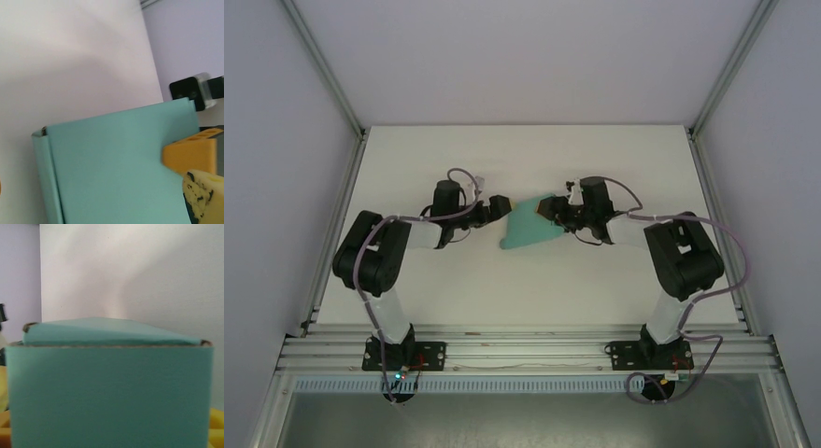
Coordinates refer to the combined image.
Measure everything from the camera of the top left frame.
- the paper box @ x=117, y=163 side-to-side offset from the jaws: right: 1.9 centimeters
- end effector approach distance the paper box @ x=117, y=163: 3.5 centimeters
